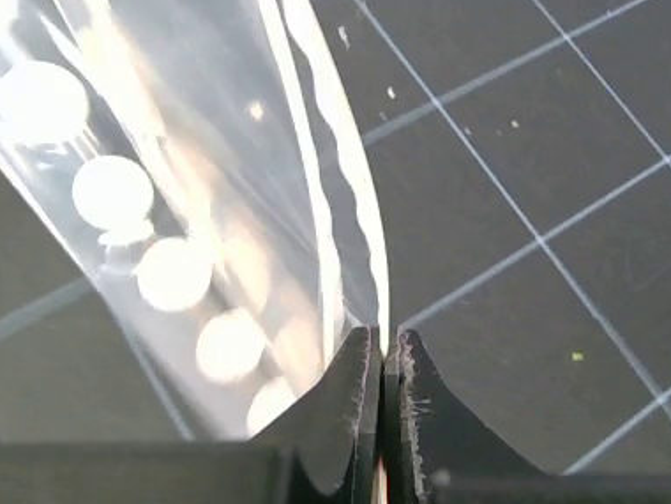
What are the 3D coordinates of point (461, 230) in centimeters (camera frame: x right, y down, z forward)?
(7.1, -1.2, 38.4)

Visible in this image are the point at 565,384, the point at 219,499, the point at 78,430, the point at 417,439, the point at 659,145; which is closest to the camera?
the point at 219,499

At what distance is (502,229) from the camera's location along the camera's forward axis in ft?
1.267

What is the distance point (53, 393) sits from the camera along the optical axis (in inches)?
13.15

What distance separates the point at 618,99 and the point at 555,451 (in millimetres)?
227

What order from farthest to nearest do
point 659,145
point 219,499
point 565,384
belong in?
point 659,145, point 565,384, point 219,499

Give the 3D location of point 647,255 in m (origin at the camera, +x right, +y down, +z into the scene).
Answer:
(0.182, 0.002, 0.388)

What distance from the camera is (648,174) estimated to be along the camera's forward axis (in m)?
0.409

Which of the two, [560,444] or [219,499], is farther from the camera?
[560,444]

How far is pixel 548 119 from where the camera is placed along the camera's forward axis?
1.365 ft

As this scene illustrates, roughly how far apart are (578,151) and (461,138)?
7.3 centimetres

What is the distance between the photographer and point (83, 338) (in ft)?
1.130

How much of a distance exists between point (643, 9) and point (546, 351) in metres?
0.258

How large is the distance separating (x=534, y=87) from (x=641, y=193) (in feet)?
0.305

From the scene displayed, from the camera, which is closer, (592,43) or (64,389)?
(64,389)

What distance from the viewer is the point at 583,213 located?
395 mm

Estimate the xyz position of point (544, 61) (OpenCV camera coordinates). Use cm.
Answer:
(13.4, -12.2, 43.2)

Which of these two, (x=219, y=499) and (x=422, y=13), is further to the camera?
(x=422, y=13)

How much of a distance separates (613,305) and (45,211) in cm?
30.7

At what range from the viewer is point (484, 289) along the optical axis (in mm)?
372

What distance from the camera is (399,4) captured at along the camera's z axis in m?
0.437

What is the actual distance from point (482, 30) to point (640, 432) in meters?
0.260

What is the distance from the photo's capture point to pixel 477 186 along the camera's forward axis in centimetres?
39.5
